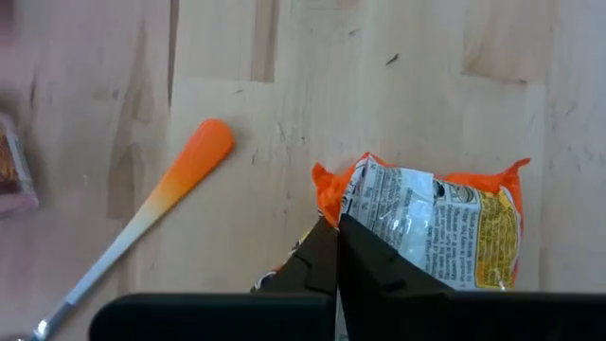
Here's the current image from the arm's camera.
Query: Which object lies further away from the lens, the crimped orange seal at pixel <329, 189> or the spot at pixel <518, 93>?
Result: Depth comparison of the crimped orange seal at pixel <329, 189> and the spot at pixel <518, 93>: the farther is the spot at pixel <518, 93>.
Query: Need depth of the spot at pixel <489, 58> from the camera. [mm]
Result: Measured from the camera, the spot at pixel <489, 58> is 145 millimeters away.
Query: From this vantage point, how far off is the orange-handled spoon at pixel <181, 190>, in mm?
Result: The range from the camera to the orange-handled spoon at pixel <181, 190> is 129 millimeters.
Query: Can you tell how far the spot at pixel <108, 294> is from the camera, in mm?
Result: From the lens, the spot at pixel <108, 294> is about 128 millimeters away.
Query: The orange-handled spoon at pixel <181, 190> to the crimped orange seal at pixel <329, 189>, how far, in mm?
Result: Between the orange-handled spoon at pixel <181, 190> and the crimped orange seal at pixel <329, 189>, the distance is 63 millimeters.
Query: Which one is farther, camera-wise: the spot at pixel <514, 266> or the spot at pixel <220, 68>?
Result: Of the spot at pixel <514, 266> and the spot at pixel <220, 68>, the more remote from the camera is the spot at pixel <220, 68>.
